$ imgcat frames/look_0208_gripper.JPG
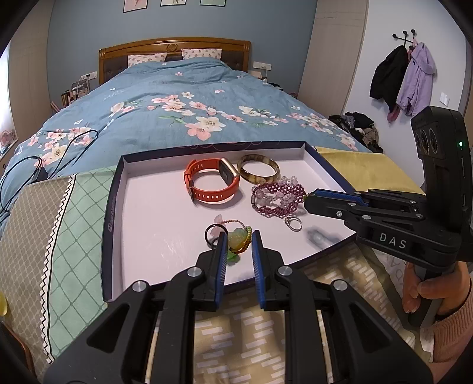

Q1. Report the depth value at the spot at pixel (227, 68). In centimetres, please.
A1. 150.7cm

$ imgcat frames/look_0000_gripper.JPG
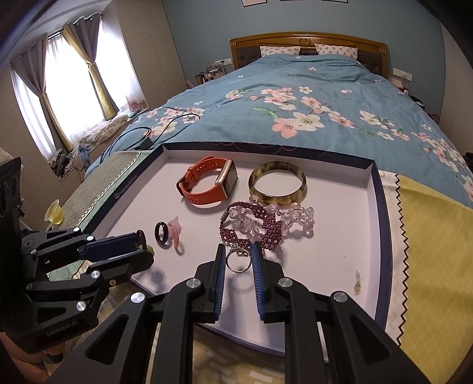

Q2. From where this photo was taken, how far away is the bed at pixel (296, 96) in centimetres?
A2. 56.3cm

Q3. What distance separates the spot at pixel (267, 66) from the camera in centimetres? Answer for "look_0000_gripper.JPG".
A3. 124.7cm

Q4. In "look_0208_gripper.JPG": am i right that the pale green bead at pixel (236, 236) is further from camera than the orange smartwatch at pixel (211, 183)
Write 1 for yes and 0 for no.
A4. 0

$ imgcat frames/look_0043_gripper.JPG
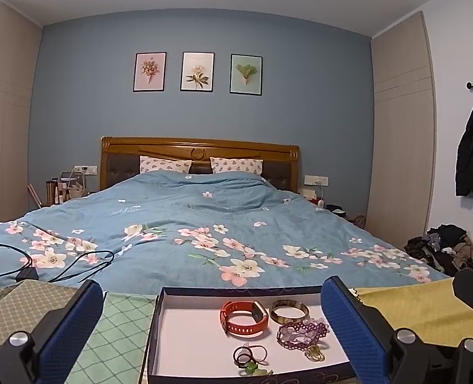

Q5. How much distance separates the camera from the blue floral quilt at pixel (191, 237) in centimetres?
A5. 83.6cm

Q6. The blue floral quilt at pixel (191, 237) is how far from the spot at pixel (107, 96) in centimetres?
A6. 209.9cm

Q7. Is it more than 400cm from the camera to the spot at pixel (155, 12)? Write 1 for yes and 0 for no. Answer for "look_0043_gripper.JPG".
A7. 0

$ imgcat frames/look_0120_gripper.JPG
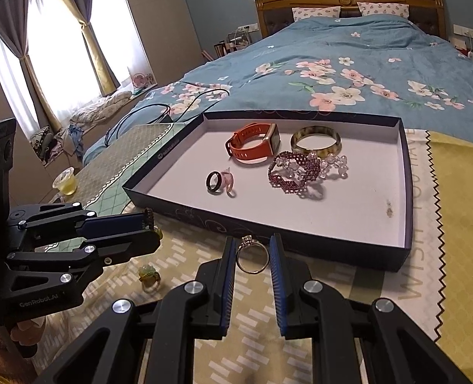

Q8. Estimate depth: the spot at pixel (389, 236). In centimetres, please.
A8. 15.9cm

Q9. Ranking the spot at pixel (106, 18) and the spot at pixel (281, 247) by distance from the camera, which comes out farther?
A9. the spot at pixel (106, 18)

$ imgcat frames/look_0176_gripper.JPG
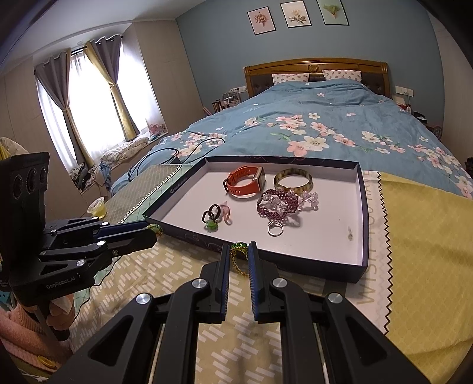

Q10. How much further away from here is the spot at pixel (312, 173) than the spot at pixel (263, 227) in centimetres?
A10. 5.7cm

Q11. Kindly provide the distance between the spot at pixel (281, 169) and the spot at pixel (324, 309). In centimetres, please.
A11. 27.0cm

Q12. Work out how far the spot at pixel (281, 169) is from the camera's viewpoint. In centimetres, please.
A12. 30.7cm

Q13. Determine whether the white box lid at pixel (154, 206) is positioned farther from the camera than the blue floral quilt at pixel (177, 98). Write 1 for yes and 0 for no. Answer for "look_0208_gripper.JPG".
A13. 0

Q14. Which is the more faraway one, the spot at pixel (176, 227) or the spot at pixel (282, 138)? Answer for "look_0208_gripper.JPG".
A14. the spot at pixel (282, 138)

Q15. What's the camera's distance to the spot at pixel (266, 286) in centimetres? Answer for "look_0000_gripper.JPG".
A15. 7.8cm

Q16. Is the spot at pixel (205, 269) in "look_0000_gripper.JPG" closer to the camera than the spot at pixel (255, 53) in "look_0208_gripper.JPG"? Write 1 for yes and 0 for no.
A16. 1

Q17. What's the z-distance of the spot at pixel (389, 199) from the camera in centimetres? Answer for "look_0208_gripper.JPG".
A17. 13.0cm

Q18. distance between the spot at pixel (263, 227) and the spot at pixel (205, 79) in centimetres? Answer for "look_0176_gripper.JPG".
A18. 296.6cm

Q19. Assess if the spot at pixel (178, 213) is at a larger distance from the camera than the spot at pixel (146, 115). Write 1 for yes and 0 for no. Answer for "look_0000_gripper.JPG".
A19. 0

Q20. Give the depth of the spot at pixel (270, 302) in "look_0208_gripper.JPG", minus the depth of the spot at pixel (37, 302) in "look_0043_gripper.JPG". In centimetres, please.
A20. -24.1cm

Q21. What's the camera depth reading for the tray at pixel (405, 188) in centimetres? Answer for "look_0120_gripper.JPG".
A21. 16.9cm

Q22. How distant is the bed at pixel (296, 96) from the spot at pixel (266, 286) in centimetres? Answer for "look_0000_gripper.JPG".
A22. 68.4cm

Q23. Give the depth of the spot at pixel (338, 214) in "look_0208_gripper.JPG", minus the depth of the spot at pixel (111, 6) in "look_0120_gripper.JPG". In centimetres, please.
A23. -158.2cm

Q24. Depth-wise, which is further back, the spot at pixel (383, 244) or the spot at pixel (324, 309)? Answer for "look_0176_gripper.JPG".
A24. the spot at pixel (383, 244)

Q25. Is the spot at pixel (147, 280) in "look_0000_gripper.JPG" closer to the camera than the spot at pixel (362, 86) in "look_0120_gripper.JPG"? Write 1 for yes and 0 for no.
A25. 1

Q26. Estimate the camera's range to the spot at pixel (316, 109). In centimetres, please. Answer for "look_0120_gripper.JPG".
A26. 46.7cm

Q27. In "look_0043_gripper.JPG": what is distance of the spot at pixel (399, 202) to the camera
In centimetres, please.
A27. 213.5cm

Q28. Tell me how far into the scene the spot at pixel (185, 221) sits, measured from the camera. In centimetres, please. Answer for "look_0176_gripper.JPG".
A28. 26.9cm

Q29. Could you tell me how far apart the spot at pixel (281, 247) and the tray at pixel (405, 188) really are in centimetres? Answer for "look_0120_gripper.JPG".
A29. 14.4cm

